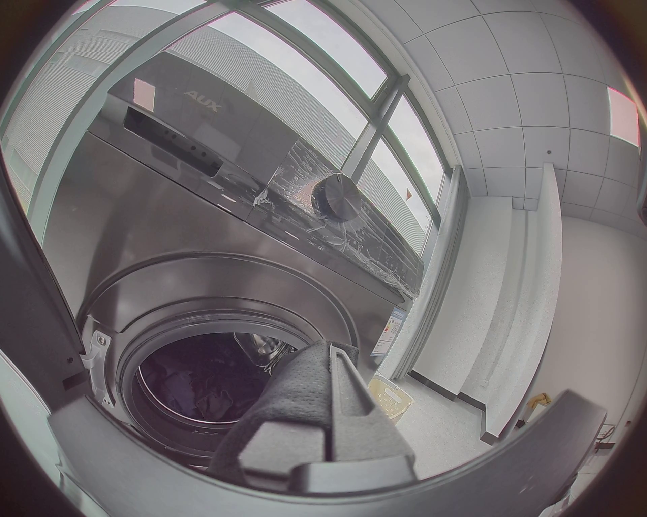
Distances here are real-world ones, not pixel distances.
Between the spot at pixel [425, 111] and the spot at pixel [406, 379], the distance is 3.20 metres.
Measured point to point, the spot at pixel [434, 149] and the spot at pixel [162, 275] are 2.75 metres apart.
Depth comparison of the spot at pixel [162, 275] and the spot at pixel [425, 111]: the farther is the spot at pixel [425, 111].
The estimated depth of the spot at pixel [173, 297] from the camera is 0.14 metres.
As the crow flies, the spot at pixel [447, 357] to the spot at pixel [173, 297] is 2.57 metres.
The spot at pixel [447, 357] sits 1.69 metres from the camera.
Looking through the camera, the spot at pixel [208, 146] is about 0.12 metres away.
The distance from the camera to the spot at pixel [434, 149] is 1.84 metres.
